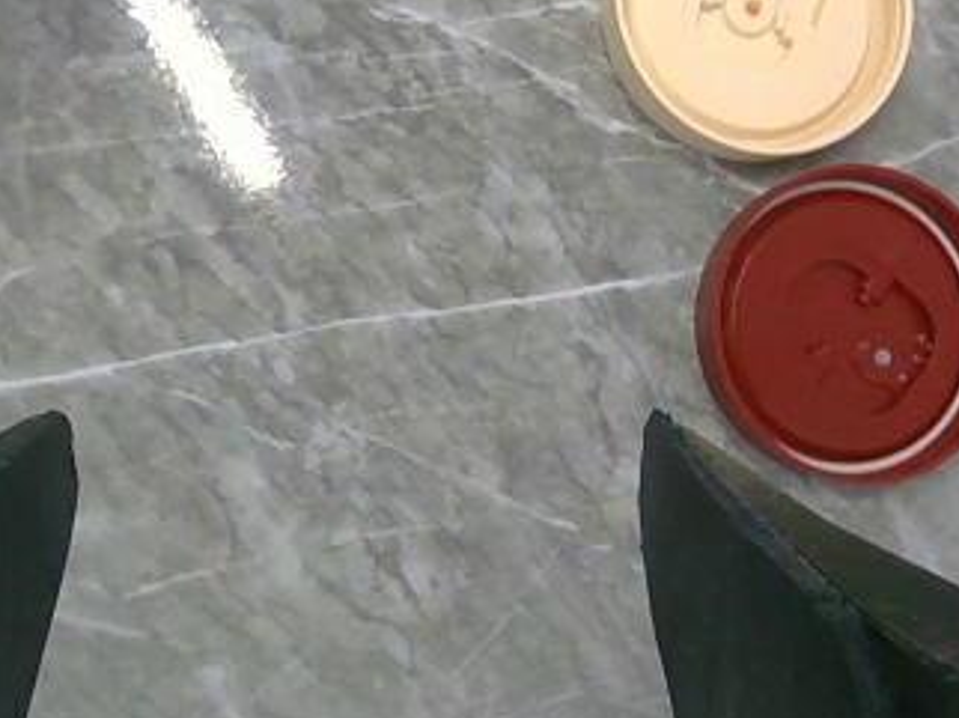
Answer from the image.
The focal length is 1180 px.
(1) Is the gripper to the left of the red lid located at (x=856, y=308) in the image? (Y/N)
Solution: Y
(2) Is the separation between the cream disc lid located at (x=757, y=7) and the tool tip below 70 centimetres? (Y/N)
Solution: Y
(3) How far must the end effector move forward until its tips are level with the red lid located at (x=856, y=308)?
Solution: 7.9 inches
